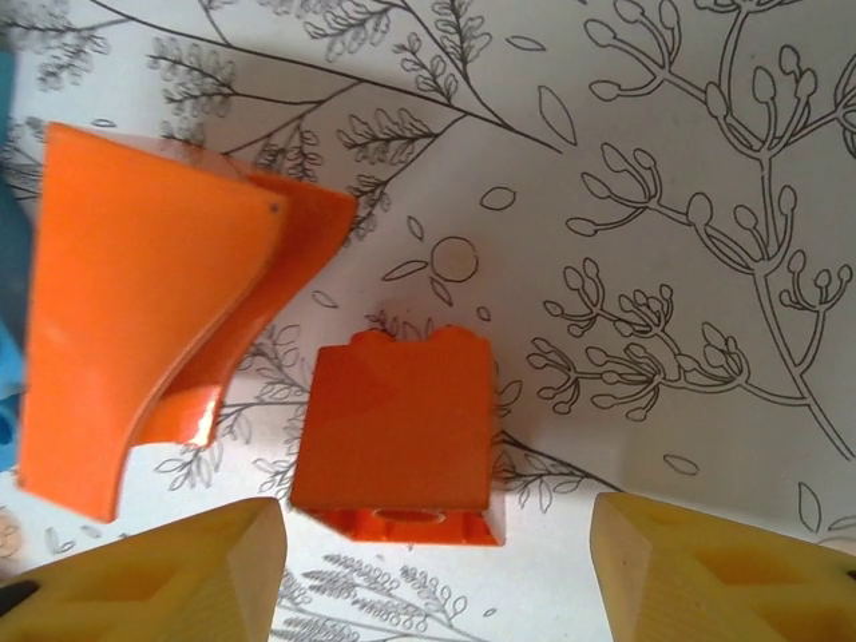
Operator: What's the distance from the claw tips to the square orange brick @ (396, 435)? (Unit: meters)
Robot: 0.021 m
